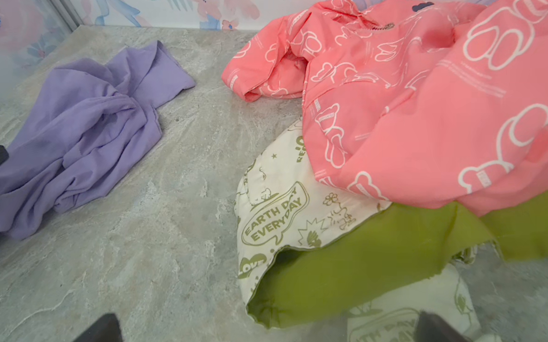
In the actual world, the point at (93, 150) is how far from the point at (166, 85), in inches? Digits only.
6.1
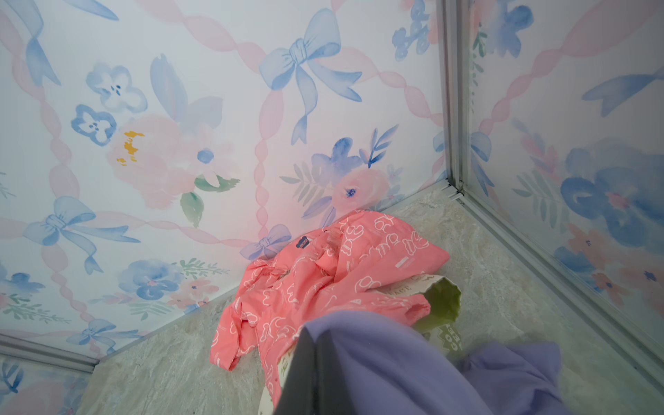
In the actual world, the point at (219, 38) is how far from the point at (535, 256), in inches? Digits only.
25.1
